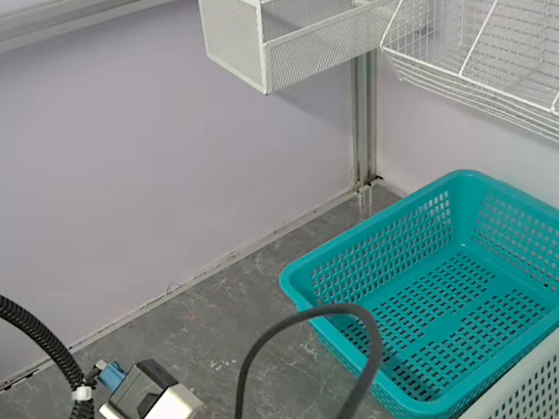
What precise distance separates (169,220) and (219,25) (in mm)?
283

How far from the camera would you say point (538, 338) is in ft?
1.839

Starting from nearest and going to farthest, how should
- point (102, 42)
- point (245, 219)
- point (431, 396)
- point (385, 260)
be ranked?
point (431, 396)
point (102, 42)
point (385, 260)
point (245, 219)

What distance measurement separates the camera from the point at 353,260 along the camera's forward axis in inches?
28.93

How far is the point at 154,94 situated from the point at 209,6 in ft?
0.425

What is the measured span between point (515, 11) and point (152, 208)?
53.4 centimetres

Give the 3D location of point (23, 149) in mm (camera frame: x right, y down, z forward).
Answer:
(-306, -64, 682)

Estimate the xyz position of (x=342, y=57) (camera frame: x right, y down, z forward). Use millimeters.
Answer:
(80, -174, 710)

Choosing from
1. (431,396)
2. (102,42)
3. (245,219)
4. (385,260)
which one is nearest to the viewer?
(431,396)

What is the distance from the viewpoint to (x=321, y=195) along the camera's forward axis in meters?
1.019

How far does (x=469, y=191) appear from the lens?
801mm

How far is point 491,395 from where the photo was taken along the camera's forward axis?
50.8cm

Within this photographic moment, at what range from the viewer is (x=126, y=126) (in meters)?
0.747

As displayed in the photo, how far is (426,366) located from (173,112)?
0.461 metres

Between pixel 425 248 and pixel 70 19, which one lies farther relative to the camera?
pixel 425 248

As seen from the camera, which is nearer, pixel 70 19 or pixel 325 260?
pixel 70 19

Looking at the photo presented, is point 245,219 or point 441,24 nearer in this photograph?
point 441,24

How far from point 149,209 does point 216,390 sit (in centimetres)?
27.3

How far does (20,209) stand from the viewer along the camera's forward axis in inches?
27.79

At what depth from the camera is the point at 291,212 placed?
98.9cm

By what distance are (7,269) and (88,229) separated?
11.2 cm

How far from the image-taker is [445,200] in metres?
0.806

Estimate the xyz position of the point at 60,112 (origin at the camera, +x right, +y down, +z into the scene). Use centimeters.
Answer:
(-26.5, -10.7, 69.2)
